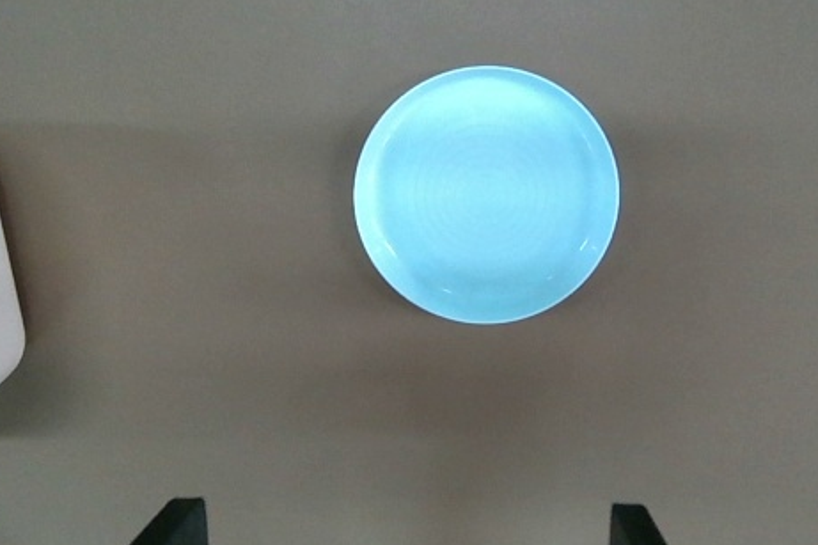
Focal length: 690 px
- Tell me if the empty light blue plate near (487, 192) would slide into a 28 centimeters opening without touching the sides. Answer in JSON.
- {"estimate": true}
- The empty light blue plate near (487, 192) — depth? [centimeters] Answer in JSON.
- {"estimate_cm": 49.1}
